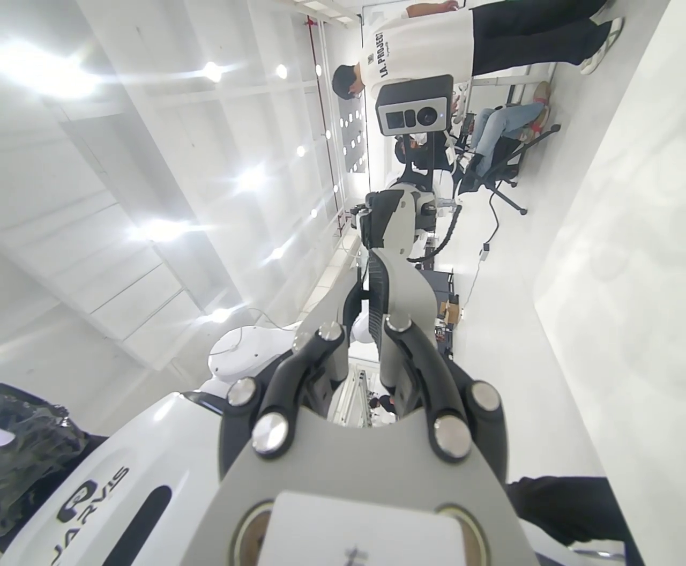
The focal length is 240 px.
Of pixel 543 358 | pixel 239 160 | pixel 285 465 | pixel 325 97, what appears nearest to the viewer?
pixel 285 465

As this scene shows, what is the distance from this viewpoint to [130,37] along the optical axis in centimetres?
263.5

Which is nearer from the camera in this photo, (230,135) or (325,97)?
(230,135)

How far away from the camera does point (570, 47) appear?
133.1 cm

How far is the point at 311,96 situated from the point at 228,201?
13.332 feet

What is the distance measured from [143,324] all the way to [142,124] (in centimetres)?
249.1

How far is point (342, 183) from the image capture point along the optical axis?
8054mm

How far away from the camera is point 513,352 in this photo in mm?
2235

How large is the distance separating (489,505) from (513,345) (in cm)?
273.3

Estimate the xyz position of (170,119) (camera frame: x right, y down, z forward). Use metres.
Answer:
(-2.544, -1.908, 3.139)

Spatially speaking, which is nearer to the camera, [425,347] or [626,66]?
[425,347]

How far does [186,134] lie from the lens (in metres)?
3.393

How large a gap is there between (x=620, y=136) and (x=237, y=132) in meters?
5.080

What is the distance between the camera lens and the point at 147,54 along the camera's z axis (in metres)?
2.801

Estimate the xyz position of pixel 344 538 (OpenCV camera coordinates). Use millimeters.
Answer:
(-4, 57, 50)

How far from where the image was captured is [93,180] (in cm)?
258.0

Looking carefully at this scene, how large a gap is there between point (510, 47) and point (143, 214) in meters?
4.095

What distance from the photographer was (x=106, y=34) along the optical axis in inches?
94.56

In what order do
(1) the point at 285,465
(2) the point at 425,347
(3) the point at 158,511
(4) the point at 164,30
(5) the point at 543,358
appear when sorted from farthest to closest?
(4) the point at 164,30 → (5) the point at 543,358 → (3) the point at 158,511 → (2) the point at 425,347 → (1) the point at 285,465

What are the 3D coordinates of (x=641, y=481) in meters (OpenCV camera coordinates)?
(0.316, 0.246, 0.266)

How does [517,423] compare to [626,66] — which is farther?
[517,423]

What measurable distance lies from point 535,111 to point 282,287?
5.657 meters

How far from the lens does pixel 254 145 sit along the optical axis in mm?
4625
